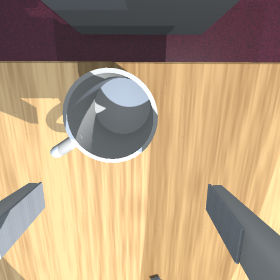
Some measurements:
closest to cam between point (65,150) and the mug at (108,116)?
Point (65,150) is closest.
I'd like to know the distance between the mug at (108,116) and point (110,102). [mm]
Approximately 16 mm.
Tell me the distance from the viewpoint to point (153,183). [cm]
Roughly 22 cm from the viewpoint.
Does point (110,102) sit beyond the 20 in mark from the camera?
nope
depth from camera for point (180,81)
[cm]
Somewhere near 19 cm.
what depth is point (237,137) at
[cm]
About 21 cm.
